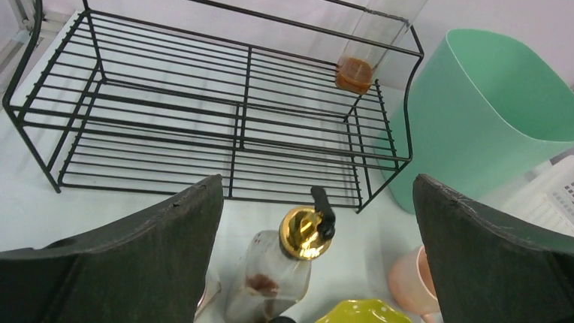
Starting at the pink cup in the picture, which horizontal direction leads away from the gold-capped bottle at column 270, row 285, left or right?
=> Right.
If the pink cup gets picked up only if it is not farther from the camera than the gold-capped bottle at column 270, row 285, does the pink cup get picked up?
=> No.
Seen from the reverse side of a transparent slide of this photo, which side of the pink cup is the gold-capped bottle at column 270, row 285 on: right or left?
=> Right.
If a background remover erased everything farther away than the nearer of the pink cup and the gold-capped bottle at column 270, row 285, would the pink cup be erased?
=> Yes.
